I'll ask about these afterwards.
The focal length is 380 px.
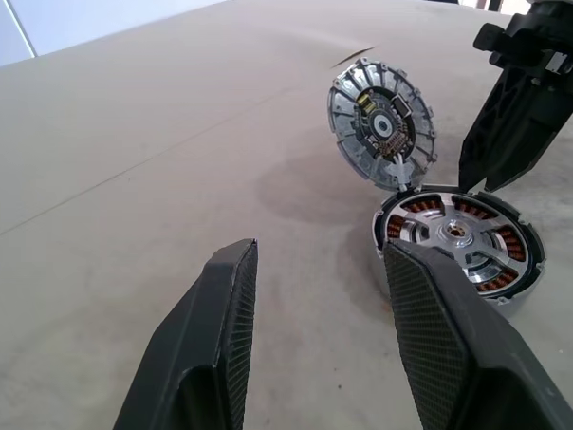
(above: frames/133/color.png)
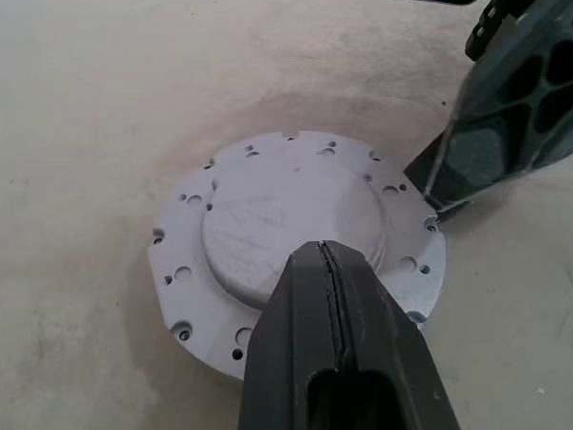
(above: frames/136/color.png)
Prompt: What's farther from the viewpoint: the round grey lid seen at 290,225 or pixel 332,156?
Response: pixel 332,156

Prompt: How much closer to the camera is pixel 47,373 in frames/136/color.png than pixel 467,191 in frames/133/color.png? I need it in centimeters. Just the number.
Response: 10.6

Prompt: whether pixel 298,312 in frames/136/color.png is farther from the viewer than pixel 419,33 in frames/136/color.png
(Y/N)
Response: N.

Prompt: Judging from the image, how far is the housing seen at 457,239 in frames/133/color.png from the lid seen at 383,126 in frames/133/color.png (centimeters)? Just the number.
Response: 8.0

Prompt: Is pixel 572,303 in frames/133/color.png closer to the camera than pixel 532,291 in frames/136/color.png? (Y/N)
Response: N.

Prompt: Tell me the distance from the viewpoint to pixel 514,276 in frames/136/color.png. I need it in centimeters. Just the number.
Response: 12.7

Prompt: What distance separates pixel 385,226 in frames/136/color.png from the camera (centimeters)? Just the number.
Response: 11.6

